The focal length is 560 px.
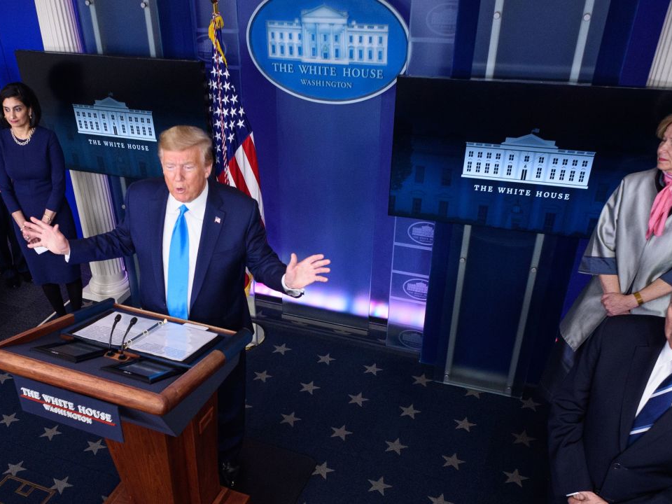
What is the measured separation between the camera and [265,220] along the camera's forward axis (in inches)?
174

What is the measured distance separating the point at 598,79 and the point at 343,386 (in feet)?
8.37

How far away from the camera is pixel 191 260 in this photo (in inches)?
102

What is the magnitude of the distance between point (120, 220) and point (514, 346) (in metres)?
3.23

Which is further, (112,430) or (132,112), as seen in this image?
(132,112)

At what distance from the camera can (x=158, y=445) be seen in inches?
90.1

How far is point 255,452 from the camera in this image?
3424 mm

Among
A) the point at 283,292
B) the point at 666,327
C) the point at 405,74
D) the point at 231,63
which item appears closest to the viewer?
the point at 666,327

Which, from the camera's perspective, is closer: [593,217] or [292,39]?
[593,217]

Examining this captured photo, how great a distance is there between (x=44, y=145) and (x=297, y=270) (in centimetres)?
239

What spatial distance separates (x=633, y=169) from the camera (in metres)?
2.93

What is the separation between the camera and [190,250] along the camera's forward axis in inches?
102

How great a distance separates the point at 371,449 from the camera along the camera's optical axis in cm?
351

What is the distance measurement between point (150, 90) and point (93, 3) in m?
0.73

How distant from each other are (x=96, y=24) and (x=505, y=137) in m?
2.84

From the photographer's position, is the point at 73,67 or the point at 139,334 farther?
the point at 73,67

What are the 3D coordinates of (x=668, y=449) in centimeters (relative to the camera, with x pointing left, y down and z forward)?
(-114, 68, 191)

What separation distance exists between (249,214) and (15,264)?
11.6 ft

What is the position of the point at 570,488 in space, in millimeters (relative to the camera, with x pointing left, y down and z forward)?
(-917, 925, 2186)

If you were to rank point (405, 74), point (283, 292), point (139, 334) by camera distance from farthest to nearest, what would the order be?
point (405, 74) → point (283, 292) → point (139, 334)

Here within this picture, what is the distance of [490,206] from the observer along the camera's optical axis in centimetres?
322

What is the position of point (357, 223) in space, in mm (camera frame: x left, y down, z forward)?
(-160, -211, 4182)

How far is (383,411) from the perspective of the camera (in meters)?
3.81
